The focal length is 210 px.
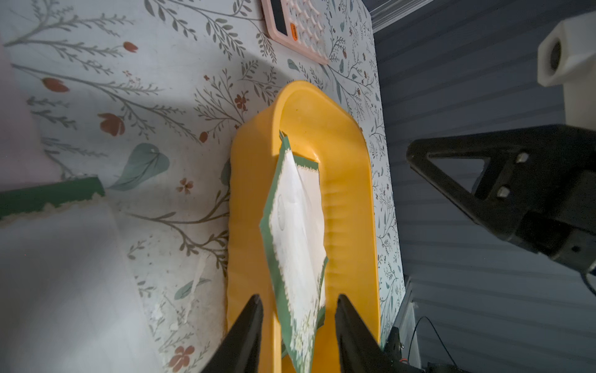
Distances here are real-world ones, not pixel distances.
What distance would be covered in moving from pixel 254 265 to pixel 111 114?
11.2 cm

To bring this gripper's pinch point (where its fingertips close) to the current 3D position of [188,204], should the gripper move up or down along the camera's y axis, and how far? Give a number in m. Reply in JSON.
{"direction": "up", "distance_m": 0.039}

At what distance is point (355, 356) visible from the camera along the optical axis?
0.213 ft

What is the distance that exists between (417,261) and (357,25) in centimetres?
60.8

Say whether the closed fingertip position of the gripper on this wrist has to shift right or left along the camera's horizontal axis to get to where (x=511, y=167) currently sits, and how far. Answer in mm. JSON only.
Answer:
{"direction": "right", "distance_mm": 133}

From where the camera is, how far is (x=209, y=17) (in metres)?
0.167

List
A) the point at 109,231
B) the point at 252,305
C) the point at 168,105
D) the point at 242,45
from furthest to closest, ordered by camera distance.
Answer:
the point at 242,45 > the point at 168,105 > the point at 109,231 > the point at 252,305

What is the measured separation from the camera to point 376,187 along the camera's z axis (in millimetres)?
460

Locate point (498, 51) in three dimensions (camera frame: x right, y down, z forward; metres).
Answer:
(0.460, -0.289, 0.476)

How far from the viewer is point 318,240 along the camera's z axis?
23.8 centimetres

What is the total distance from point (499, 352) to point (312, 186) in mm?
701

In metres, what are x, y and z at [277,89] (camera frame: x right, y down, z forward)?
(-0.021, -0.099, 0.228)

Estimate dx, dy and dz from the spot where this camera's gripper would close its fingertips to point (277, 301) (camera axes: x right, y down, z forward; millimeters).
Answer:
(-10, 3, 9)

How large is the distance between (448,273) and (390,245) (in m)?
0.225

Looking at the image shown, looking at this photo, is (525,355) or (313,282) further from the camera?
(525,355)

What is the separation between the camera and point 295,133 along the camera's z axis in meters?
0.225

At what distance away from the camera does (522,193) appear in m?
0.124

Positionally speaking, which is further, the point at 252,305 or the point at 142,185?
the point at 142,185

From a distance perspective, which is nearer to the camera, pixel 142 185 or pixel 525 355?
pixel 142 185

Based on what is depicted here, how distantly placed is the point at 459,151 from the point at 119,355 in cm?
23.3

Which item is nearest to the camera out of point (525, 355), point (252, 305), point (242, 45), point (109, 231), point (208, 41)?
point (252, 305)

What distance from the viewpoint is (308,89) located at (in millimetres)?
153

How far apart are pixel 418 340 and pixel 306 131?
748 millimetres

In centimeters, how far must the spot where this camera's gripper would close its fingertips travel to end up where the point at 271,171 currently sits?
6.4

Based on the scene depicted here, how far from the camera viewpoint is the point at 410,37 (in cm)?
57.5

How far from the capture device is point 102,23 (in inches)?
4.51

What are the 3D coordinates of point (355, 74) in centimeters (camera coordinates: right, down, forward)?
(11.8, -21.1, 42.2)
